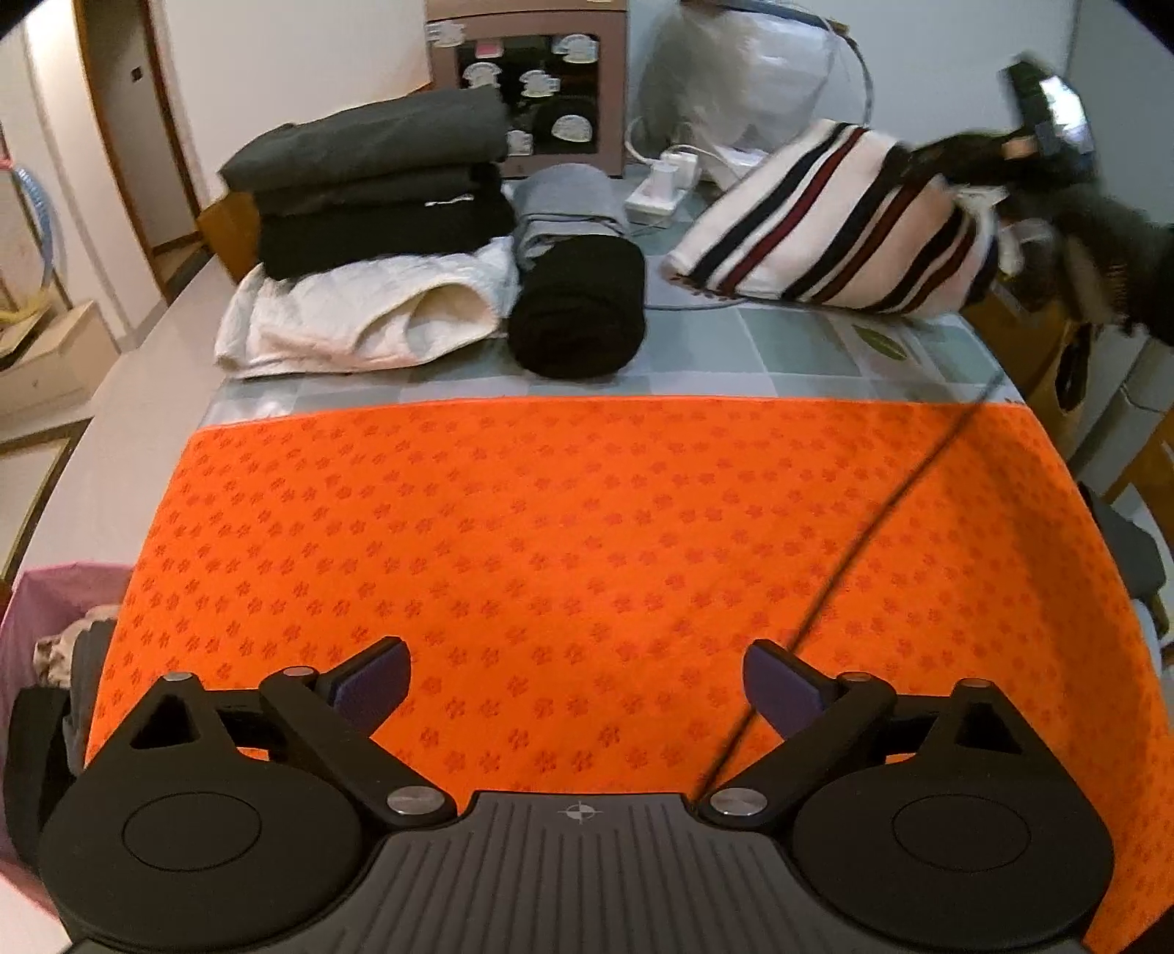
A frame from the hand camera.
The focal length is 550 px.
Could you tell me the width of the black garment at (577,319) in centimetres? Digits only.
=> 9
